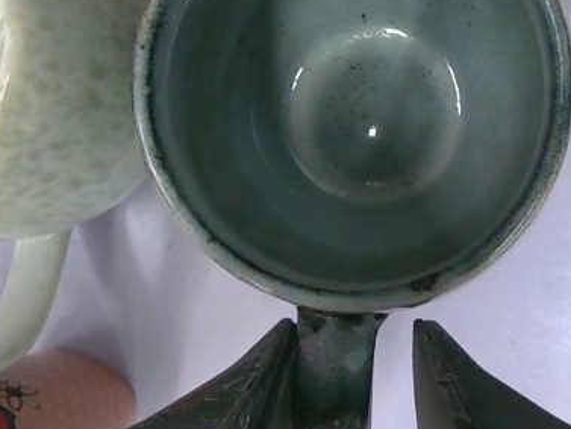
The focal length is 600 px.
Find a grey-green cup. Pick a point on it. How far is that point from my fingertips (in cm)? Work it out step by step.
Where the fingertips would meet: at (359, 331), depth ≈ 14.9 cm
Grey-green cup: at (355, 59), depth ≈ 13.0 cm
Ahead = object depth − fingertip depth = 13.0 − 14.9 = -1.9 cm
Right of the fingertips ≈ 0.0 cm
Down from the fingertips ≈ -6.2 cm
Straight-line distance = √(ahead² + right² + down²) = √((-1.9)² + 0.0² + (-6.2)²) = 6.5 cm
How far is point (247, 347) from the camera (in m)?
0.21
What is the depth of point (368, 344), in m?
0.13
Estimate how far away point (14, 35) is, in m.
0.11
